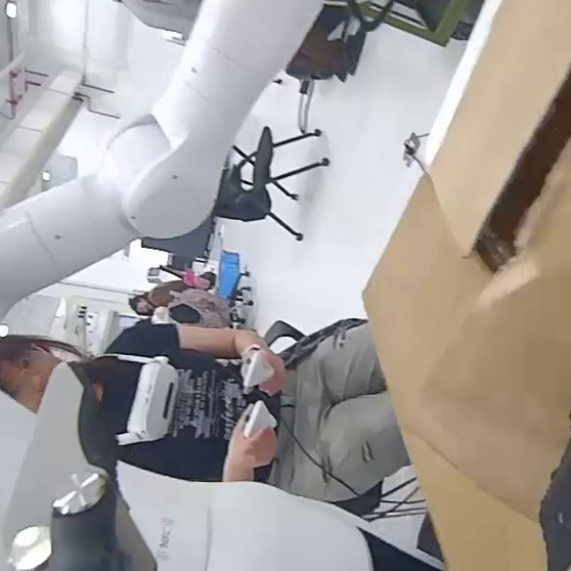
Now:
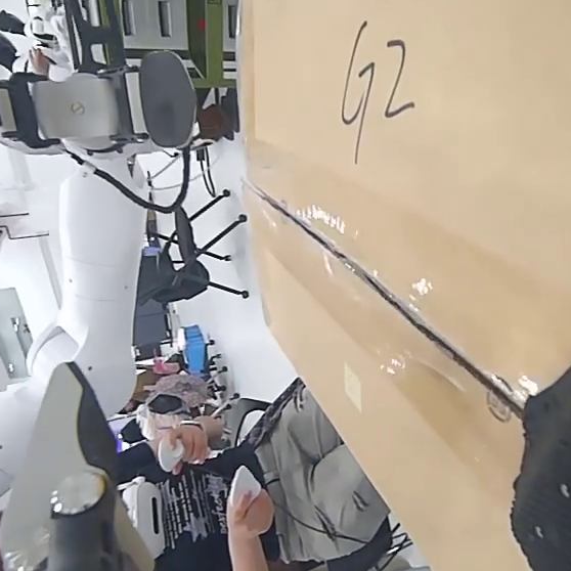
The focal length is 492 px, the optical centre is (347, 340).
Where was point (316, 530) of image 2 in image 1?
[314, 462]
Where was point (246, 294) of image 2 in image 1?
[300, 236]
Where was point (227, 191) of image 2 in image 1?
[319, 131]
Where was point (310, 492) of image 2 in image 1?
[320, 427]
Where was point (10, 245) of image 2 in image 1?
[86, 116]
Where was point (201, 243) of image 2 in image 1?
[275, 172]
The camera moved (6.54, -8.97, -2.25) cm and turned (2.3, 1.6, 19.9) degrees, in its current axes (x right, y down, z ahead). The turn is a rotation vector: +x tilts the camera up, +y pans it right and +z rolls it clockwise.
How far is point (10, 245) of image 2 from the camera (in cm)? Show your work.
Match in image 1: (86, 116)
Lens distortion: too large to triangulate
Depth by eye ≈ 568.9 cm
